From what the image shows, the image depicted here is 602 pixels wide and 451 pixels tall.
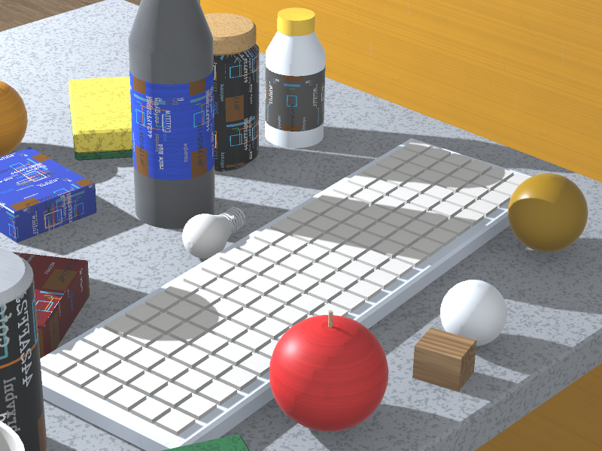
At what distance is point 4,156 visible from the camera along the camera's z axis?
3.747ft

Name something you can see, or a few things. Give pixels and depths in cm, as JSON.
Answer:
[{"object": "ball", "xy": [548, 213], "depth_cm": 104.1}, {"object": "bottle", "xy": [295, 82], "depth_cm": 119.6}]

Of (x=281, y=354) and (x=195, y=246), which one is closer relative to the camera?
(x=281, y=354)

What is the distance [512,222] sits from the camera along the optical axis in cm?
106.0

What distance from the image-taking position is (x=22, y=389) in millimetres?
808

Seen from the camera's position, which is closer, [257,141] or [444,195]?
[444,195]

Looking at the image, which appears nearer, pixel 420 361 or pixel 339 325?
pixel 339 325

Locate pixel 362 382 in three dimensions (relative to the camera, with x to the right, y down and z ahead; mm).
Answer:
(35, 89, 847)

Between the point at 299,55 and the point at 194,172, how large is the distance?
163mm

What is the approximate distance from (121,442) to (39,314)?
0.115 metres

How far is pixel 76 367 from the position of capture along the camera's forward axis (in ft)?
2.966

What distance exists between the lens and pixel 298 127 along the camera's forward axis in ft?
3.985

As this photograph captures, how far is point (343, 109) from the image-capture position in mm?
1294

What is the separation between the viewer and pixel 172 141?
106.4 centimetres

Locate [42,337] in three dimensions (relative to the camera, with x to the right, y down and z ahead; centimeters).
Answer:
(-16.1, 7.0, 92.9)

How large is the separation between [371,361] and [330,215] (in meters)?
0.247

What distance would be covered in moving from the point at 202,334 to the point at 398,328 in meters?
0.132

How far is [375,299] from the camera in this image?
0.987m
